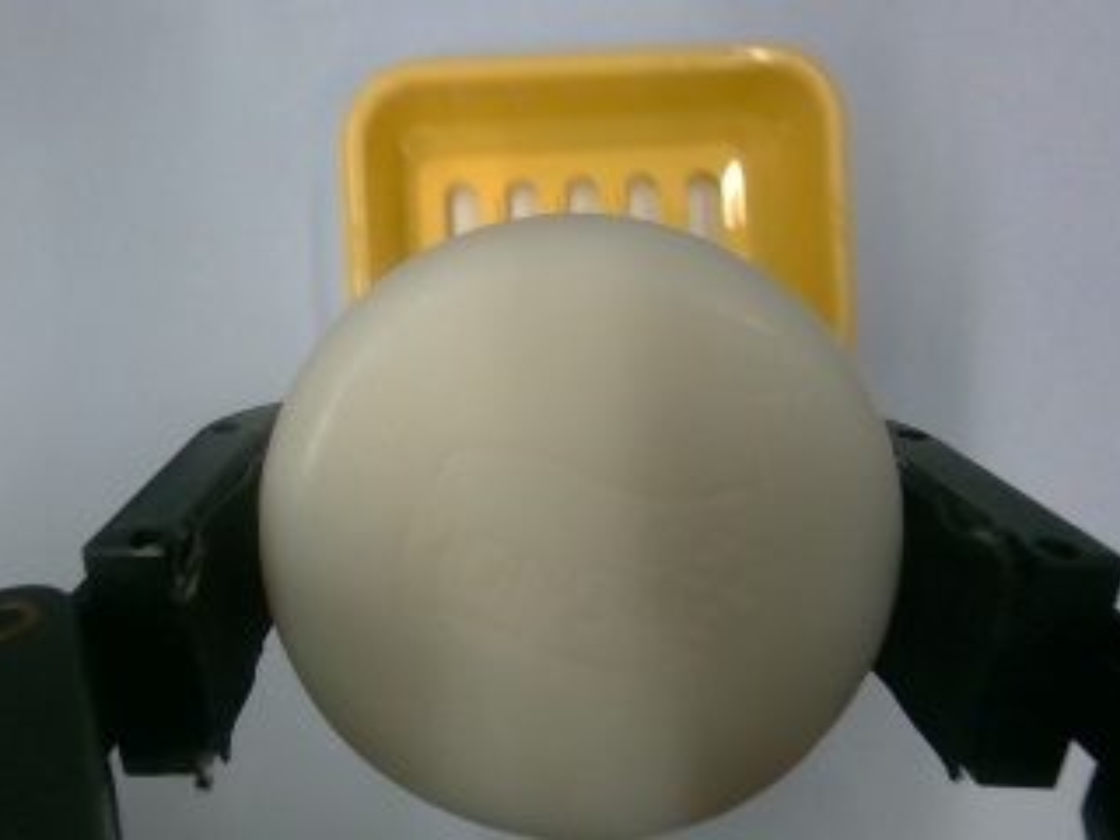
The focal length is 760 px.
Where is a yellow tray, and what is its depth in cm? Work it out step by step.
Location: (687, 138)
Edges: (348, 194), (845, 194)
Span in the image = 845 − 348 = 497 px
Real span ≈ 12.6 cm
Distance from the camera = focal length × real span ÷ span in the image = 760 × 12.6 ÷ 497 = 19.3 cm
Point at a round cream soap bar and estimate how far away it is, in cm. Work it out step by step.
Location: (586, 502)
Edges: (264, 526), (897, 526)
Span in the image = 897 − 264 = 633 px
Real span ≈ 6.4 cm
Distance from the camera = focal length × real span ÷ span in the image = 760 × 6.4 ÷ 633 = 7.7 cm
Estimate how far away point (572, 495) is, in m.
0.073
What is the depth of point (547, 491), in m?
0.073
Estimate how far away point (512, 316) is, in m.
0.073
